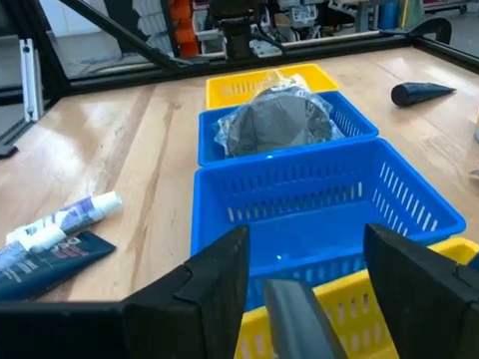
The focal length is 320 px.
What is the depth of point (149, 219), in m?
0.29
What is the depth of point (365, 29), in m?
2.56
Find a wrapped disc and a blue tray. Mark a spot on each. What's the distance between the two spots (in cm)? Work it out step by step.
Wrapped disc: at (273, 116), depth ≈ 29.9 cm
Blue tray: at (347, 114), depth ≈ 31.7 cm
Offset across the image ≈ 7.3 cm
Depth offset = 31.7 − 29.9 = 1.8 cm
Straight-line distance = √(offset across the image² + depth offset²) = √(7.3² + 1.8²) = 7.5 cm
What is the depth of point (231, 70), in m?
0.65
